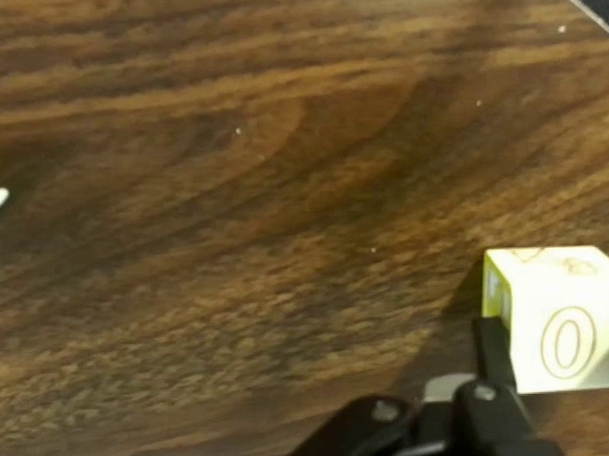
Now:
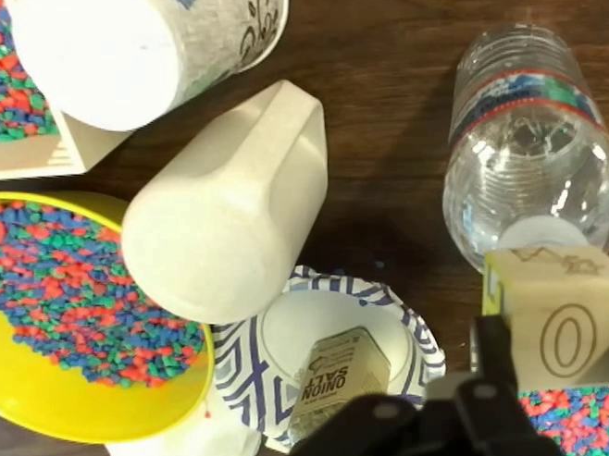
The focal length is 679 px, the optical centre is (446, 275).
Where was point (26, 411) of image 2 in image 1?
out of view
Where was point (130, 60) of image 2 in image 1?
out of view
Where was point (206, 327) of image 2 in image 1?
out of view
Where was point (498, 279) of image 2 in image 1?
moved
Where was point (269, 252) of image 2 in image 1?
out of view
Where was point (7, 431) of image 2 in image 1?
out of view
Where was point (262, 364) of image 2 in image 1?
out of view
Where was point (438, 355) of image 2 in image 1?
out of view
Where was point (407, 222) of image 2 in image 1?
out of view
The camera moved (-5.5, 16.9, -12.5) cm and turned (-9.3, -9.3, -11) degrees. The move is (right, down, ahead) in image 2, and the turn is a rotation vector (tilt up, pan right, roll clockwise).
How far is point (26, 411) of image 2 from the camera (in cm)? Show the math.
In image 1: out of view, so can't triangulate
Depth by eye ≈ 42.8 cm
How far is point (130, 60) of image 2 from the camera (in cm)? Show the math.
In image 1: out of view, so can't triangulate
Depth by eye ≈ 25.2 cm
